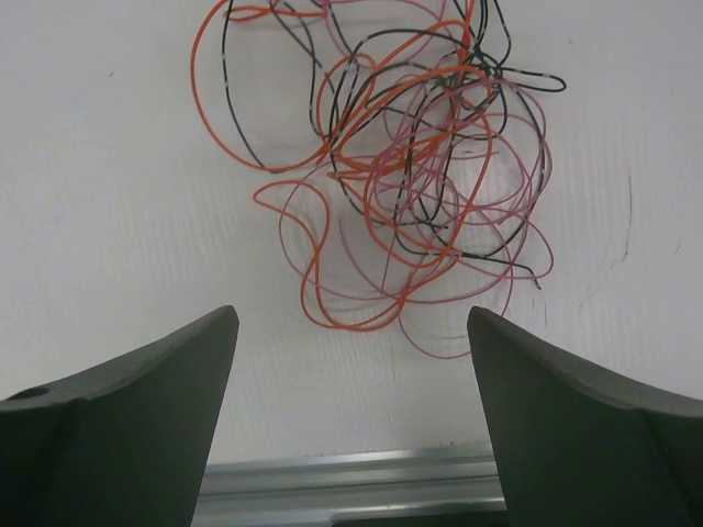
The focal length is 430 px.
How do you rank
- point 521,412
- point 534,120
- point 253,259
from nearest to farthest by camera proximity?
point 521,412, point 534,120, point 253,259

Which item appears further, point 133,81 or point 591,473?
point 133,81

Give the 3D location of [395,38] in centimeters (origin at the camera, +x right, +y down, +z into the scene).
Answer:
(2.2, -12.3, 23.5)

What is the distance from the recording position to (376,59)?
0.781 feet

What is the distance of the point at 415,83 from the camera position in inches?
9.07

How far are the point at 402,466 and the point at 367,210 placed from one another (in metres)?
0.177

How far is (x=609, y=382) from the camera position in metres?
0.082

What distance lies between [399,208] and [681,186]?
0.155 m

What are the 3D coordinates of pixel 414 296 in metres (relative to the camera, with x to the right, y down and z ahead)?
(0.036, 0.020, 0.260)

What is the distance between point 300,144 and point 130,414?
19.7cm

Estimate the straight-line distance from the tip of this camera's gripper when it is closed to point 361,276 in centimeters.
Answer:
11.2

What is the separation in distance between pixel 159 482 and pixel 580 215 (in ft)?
0.783

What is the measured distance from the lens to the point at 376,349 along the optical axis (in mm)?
272

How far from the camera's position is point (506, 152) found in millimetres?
239

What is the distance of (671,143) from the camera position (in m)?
0.232

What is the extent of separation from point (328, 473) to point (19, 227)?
0.267 m

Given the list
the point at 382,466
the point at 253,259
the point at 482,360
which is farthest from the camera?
the point at 382,466

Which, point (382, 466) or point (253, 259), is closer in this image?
point (253, 259)

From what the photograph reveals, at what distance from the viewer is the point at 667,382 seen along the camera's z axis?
0.831 feet

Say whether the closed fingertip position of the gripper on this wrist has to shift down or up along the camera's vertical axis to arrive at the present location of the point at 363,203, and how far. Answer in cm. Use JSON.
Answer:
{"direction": "up", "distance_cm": 5.3}

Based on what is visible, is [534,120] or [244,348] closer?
[534,120]

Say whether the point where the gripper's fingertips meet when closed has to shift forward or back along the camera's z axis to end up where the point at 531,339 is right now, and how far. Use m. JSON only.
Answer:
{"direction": "back", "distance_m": 0.040}

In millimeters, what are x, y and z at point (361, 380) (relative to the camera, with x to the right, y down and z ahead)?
(4, 76, 279)

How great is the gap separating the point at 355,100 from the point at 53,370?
0.275 meters

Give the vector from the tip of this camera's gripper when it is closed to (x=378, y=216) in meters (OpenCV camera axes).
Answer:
(0.015, -0.045, 0.103)

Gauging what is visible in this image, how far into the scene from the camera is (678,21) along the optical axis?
0.225 m

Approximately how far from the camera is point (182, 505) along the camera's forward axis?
104mm
